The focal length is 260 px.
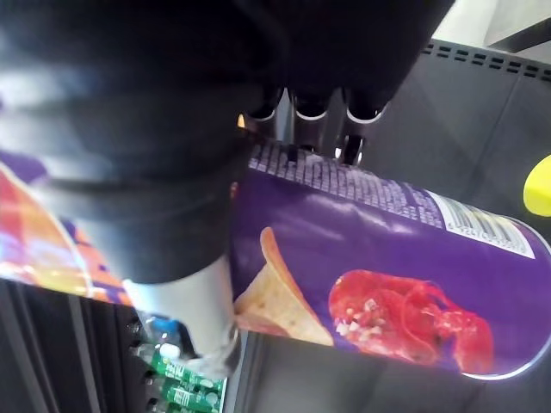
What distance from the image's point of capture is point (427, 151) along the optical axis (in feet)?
1.23

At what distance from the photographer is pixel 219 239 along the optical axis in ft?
0.21

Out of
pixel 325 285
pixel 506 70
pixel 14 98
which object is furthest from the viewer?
pixel 506 70

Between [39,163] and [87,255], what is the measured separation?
2.9 centimetres

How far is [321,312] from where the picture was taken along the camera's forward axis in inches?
3.63

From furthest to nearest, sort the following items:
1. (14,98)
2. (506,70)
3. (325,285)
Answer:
(506,70)
(325,285)
(14,98)

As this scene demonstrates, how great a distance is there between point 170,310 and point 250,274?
29mm

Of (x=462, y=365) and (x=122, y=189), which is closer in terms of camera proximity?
(x=122, y=189)

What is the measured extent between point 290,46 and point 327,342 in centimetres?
9.5

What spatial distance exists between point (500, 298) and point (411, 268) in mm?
37

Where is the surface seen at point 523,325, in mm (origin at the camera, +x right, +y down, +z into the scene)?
(98, 42, 98)

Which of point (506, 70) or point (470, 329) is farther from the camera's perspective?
point (506, 70)

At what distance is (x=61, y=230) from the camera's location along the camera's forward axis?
0.251ft

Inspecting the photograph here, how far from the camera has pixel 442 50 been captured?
1.134 ft

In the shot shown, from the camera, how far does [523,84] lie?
1.121ft

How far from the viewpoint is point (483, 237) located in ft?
0.34

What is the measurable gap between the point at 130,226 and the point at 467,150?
45.3 cm

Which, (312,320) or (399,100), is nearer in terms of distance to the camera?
(312,320)

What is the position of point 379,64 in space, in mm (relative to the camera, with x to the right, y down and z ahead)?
(27, -38, 64)

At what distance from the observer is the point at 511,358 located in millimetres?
99

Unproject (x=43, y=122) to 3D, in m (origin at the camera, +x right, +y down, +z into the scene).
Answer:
(-0.035, -0.015, 0.040)

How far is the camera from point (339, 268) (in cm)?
9.1

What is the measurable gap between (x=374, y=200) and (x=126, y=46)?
91mm
